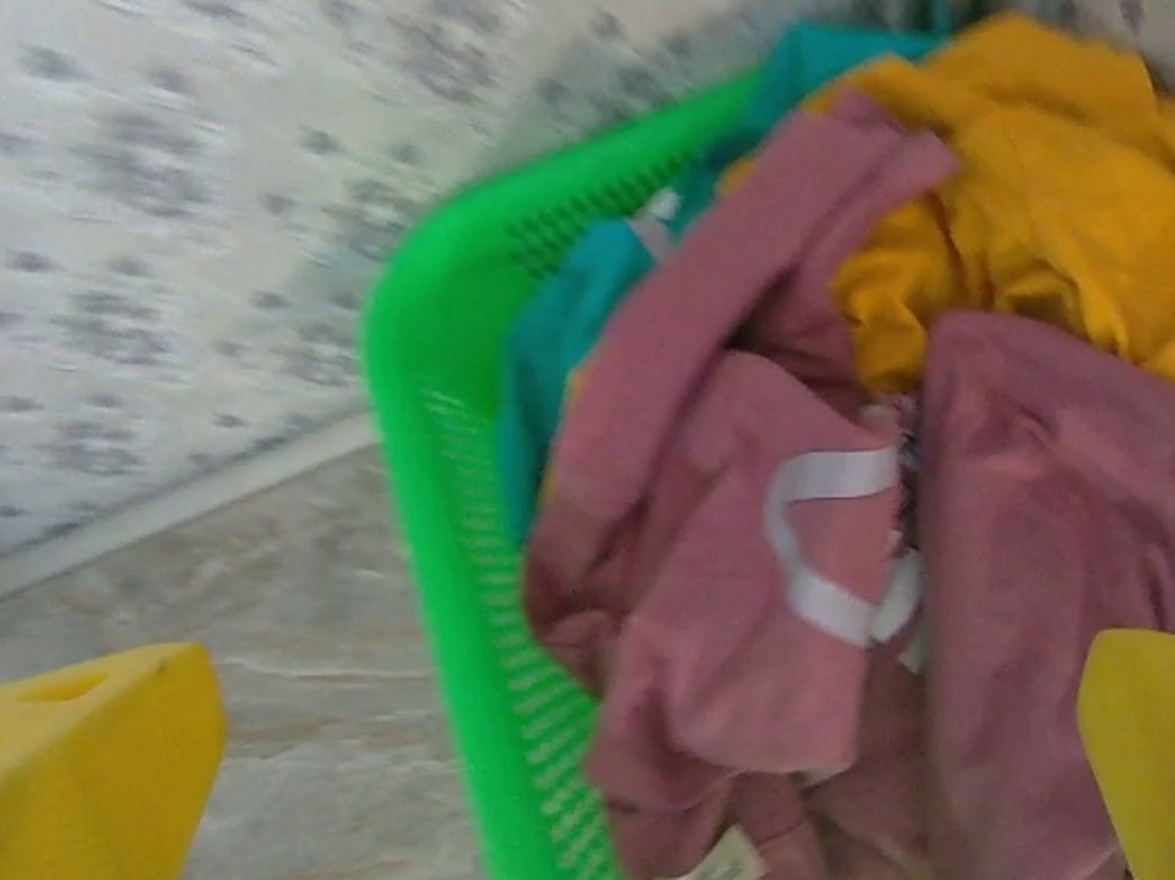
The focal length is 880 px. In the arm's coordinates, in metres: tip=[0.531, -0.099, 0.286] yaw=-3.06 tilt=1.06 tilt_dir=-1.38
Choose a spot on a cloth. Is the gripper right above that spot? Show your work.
Cloth: at (716, 548)
Where the gripper would land: (782, 858)
Gap right in the picture ≈ -0.008 m
Gap up in the picture ≈ 0.075 m
Picture right, in the arm's axes = (cos(yaw), sin(yaw)) = (cos(-3.06), sin(-3.06)) = (-0.997, -0.082)
Picture up, in the arm's axes = (-sin(yaw), cos(yaw)) = (0.082, -0.997)
Move = gap right * picture right + gap up * picture up = -0.008 * (-0.997, -0.082) + 0.075 * (0.082, -0.997) = (0.014, -0.074) m
Target = tip + move = (0.531, -0.099) + (0.014, -0.074) = (0.545, -0.173) m
Distance to move = sqrt(0.014^2 + (-0.074)^2) = 0.075 m
Lined up (within 0.02 m)? 0.075 >= 0.02, so no
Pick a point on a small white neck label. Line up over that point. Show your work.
Small white neck label: at (732, 851)
Where the gripper would land: (782, 858)
Gap right in the picture ≈ -0.014 m
Gap up in the picture ≈ 0.001 m
Picture right, in the arm's axes = (cos(yaw), sin(yaw)) = (cos(-3.06), sin(-3.06)) = (-0.997, -0.082)
Picture up, in the arm's axes = (-sin(yaw), cos(yaw)) = (0.082, -0.997)
Move = gap right * picture right + gap up * picture up = -0.014 * (-0.997, -0.082) + 0.001 * (0.082, -0.997) = (0.014, 0.000) m
Target = tip + move = (0.531, -0.099) + (0.014, 0.000) = (0.545, -0.099) m
Distance to move = sqrt(0.014^2 + 0.000^2) = 0.014 m
Lined up before moving (within 0.02 m)? 0.014 < 0.02, so yes
